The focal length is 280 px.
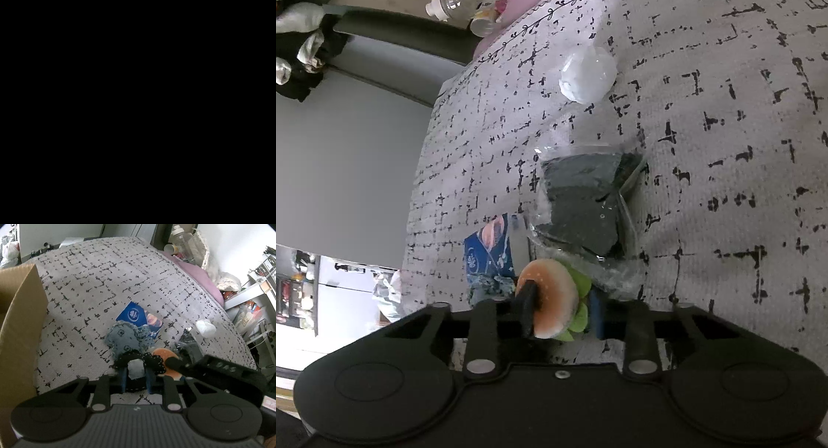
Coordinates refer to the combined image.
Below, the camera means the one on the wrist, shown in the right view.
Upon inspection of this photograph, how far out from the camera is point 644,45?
0.501ft

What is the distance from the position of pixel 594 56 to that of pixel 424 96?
4.823ft

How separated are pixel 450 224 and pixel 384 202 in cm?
111.9

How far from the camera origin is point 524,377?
5.4 centimetres

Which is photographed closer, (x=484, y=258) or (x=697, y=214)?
(x=697, y=214)

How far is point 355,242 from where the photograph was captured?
107.1 centimetres

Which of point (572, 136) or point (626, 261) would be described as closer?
point (626, 261)

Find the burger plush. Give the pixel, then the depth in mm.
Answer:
(551,296), 130 mm

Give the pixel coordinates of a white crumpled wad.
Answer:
[587, 76]

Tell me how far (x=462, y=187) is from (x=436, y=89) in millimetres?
1221

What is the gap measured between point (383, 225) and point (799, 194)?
1449mm

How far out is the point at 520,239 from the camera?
0.211 meters

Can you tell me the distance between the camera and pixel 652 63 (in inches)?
5.81

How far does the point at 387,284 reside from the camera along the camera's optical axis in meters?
1.256

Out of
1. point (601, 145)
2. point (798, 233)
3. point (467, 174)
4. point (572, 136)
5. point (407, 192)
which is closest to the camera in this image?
point (798, 233)

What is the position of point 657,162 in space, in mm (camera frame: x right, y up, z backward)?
(55, 32, -135)

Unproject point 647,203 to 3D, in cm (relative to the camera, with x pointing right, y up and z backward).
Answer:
(4.9, 1.0, -13.5)

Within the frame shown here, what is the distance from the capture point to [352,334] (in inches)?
74.94

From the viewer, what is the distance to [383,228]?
118.1 centimetres
